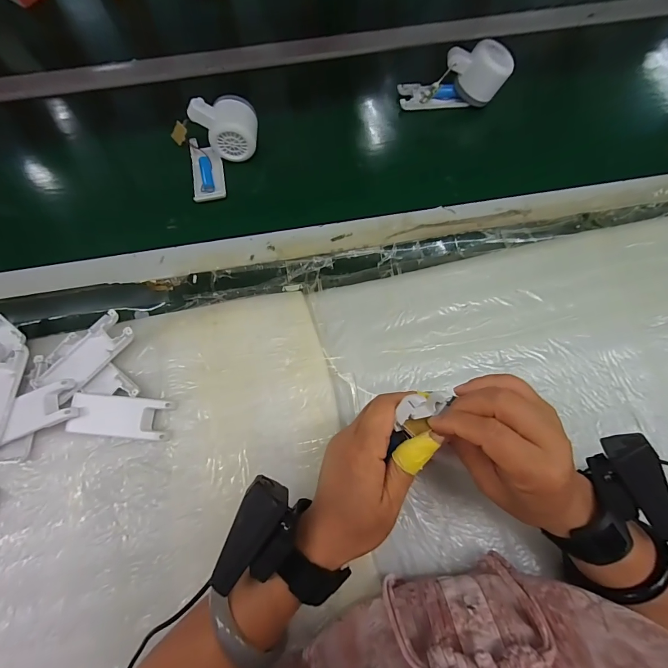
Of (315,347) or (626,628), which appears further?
(315,347)

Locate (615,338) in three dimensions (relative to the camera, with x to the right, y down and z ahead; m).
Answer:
(0.300, 0.005, 0.374)

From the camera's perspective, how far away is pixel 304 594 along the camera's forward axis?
0.24 meters

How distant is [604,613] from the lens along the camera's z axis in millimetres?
234

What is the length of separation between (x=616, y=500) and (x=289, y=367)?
28.8 cm

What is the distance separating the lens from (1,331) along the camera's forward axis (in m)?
0.36

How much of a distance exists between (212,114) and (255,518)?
44.1 cm

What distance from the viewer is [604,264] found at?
0.40m

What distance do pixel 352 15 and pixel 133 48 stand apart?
1.449 ft

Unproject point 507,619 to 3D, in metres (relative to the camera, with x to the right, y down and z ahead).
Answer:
(0.116, 0.191, 0.235)

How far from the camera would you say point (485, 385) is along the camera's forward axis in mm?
266

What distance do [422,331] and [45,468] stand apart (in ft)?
1.33

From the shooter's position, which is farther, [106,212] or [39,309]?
[106,212]

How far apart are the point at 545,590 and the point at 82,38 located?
1085 millimetres

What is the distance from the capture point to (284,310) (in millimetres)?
388

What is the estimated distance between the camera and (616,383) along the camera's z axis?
360 millimetres

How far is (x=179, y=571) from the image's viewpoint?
308 millimetres

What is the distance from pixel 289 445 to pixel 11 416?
268mm

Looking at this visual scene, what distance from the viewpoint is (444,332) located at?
0.39 meters

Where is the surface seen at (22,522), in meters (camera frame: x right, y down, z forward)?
(-0.288, 0.174, 0.325)

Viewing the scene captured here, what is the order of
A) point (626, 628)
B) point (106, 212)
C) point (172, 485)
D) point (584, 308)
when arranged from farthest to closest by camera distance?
point (106, 212)
point (584, 308)
point (172, 485)
point (626, 628)

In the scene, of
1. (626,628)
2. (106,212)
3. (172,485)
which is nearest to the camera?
(626,628)

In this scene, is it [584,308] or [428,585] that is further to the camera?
[584,308]
